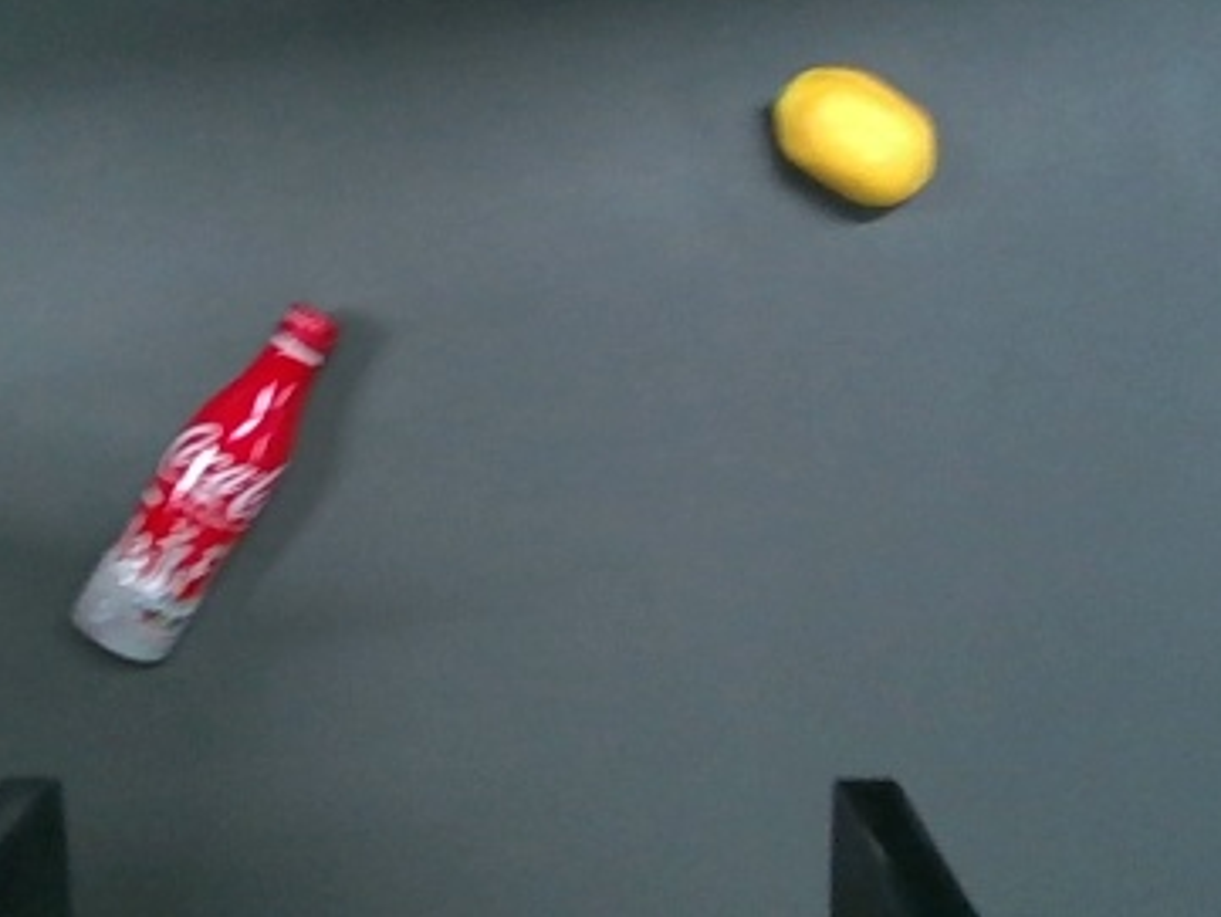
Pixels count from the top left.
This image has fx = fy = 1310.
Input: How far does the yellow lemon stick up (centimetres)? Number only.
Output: 4.5
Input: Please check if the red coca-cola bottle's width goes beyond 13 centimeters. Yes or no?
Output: no
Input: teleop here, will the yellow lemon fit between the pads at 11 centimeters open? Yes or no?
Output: yes
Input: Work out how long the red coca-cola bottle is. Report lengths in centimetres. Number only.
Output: 19.6
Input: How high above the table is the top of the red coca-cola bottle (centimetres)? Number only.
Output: 4.9
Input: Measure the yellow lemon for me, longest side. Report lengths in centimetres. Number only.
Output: 8.3
